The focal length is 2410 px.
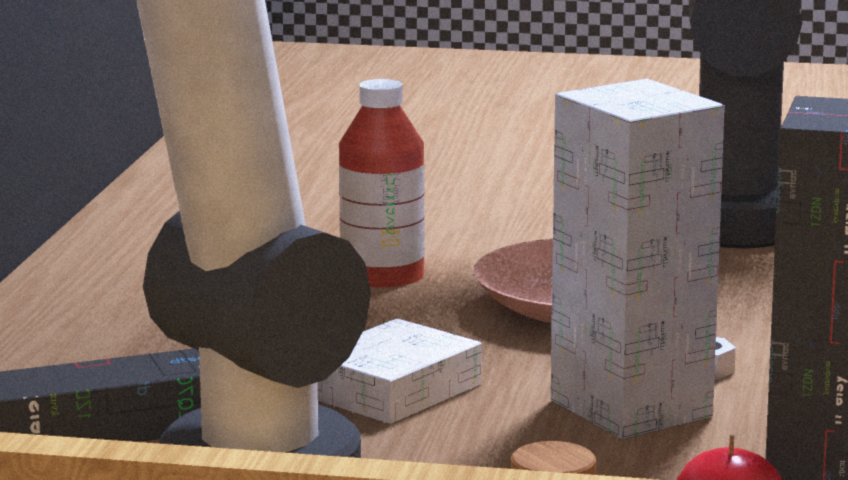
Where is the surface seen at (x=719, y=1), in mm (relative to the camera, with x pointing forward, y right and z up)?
(1720, 211, 170)

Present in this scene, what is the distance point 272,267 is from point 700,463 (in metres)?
0.24

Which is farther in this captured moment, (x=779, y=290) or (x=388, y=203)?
(x=388, y=203)

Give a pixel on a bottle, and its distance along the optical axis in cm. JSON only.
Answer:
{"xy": [383, 187], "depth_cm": 166.3}

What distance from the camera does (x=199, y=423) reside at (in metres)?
1.35

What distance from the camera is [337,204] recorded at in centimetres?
187.7

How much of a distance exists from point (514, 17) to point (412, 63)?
117 mm

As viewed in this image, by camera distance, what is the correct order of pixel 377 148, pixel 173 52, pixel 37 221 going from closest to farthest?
pixel 173 52 → pixel 377 148 → pixel 37 221

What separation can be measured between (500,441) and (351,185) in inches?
12.34

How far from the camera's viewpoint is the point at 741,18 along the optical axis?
67.80 inches

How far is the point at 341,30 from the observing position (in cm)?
240.1

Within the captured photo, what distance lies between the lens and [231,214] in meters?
1.26

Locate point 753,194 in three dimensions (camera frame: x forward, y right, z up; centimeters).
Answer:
(177.6, 24.3, 3.4)

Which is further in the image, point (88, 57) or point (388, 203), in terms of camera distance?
point (88, 57)

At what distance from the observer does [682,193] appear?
1.39 m

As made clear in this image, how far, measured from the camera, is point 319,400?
147.6 centimetres

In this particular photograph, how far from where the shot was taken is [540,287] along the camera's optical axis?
1669mm

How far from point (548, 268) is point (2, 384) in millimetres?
441
